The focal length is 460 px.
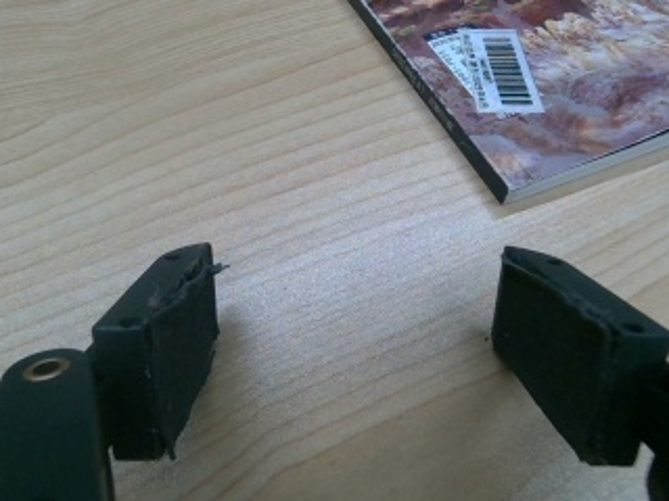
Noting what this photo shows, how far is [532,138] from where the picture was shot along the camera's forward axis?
0.447ft

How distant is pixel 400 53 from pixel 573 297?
110 millimetres

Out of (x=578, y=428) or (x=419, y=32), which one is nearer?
(x=578, y=428)

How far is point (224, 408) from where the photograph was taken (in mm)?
96

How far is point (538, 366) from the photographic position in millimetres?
80

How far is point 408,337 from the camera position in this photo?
10.6cm

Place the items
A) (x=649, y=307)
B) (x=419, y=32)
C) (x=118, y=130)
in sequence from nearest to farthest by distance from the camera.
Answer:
(x=649, y=307) → (x=118, y=130) → (x=419, y=32)

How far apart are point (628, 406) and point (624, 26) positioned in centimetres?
15.1

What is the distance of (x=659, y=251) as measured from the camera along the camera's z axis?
4.76 inches

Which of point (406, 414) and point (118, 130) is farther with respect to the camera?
point (118, 130)

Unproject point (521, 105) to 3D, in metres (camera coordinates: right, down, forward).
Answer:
(0.056, -0.044, 0.140)

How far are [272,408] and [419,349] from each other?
0.035 m

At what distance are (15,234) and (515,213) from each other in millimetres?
133

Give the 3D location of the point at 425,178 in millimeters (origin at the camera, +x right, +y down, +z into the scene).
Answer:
(26, -20, 130)

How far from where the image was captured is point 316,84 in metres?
0.148

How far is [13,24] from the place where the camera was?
15.9 centimetres

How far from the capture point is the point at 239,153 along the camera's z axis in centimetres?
13.2

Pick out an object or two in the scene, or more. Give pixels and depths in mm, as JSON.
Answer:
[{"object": "barcode label", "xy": [492, 69], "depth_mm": 148}]
